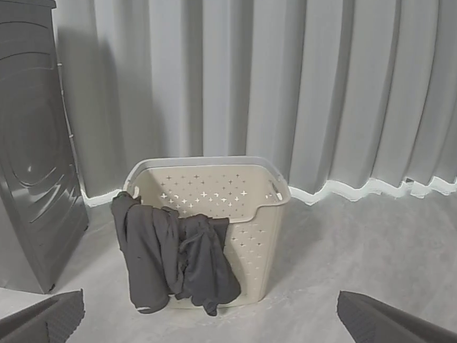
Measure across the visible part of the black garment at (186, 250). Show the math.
Physical span ≈ 21.3 cm
Opposite edges: (125, 261), (224, 244)
Span in the image = √((224 − 125)² + (261 − 244)²) = 100 px
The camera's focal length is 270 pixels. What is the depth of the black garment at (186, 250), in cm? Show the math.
Depth = focal length × physical span / span in the image = 270 × 21.3 / 100 = 57.5 cm
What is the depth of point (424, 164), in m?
1.168
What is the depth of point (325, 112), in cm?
104.6
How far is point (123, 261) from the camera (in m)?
0.874
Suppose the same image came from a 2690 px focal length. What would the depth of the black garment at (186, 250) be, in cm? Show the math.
Depth = focal length × physical span / span in the image = 2690 × 21.3 / 100 = 573.0 cm
